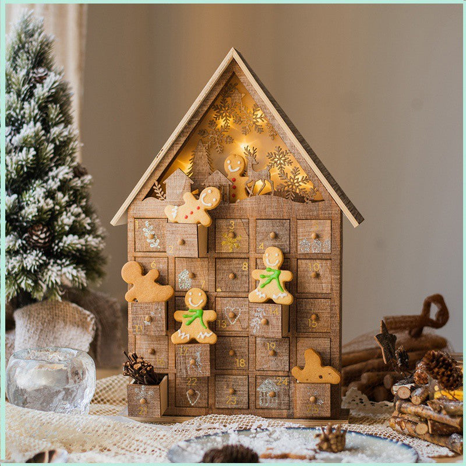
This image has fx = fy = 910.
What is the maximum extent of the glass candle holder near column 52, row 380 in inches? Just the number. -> 3.9
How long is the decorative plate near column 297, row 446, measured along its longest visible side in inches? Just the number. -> 10.0
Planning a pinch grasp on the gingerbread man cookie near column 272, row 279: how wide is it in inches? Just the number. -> 1.7
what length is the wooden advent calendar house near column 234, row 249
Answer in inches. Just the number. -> 16.4
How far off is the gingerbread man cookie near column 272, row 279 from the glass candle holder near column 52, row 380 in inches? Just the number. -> 10.6
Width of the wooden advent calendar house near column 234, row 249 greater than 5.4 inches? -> Yes.
